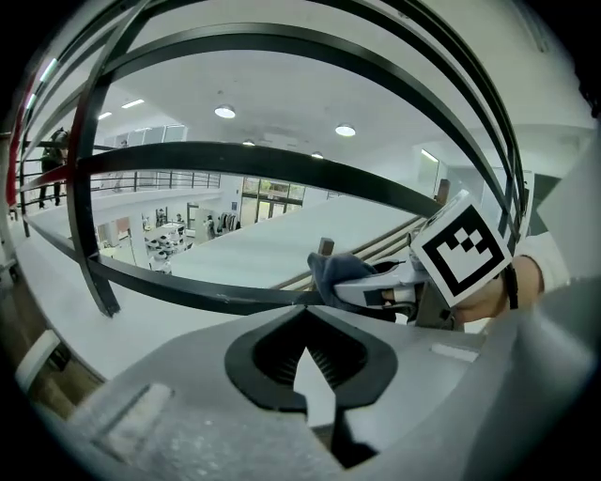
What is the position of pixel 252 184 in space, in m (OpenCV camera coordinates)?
(-2.774, -2.799, 7.121)

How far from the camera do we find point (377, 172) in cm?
387.7

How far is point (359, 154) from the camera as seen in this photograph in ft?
14.77

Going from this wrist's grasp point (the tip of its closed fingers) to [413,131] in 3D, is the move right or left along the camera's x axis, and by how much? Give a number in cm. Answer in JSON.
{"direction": "right", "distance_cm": 238.1}

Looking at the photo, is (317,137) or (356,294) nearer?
(356,294)

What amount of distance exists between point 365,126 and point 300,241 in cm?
453.2

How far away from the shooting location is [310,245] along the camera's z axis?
177.0 cm

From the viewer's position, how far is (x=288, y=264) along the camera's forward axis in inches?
70.85

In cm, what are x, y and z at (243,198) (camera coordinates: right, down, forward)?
(-327.3, -207.3, 725.4)

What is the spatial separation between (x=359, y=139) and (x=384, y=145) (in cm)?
131.4

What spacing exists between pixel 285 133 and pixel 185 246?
607.0cm

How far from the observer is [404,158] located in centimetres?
278.4

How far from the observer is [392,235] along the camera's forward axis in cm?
188.0

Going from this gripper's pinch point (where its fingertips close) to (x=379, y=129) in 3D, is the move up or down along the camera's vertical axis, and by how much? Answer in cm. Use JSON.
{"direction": "up", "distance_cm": 311.3}

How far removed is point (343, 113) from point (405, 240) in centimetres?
407.8

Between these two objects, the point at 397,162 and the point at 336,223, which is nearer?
the point at 336,223

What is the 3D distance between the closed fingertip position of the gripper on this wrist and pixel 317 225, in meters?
1.62

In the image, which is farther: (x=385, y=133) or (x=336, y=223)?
(x=385, y=133)

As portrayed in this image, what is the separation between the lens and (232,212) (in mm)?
7137

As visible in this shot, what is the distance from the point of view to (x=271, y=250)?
5.643ft

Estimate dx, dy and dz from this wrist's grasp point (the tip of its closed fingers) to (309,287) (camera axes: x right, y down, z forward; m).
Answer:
(0.067, 0.655, 1.790)

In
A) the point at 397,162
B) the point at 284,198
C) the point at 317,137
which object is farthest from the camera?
the point at 284,198

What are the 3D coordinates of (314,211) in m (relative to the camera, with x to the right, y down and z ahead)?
(0.120, -0.296, 1.665)

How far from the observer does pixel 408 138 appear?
2.45 m

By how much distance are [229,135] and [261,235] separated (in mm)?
6506

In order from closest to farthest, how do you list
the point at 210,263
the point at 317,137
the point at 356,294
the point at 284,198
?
the point at 356,294
the point at 210,263
the point at 317,137
the point at 284,198

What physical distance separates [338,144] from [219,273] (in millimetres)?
6290
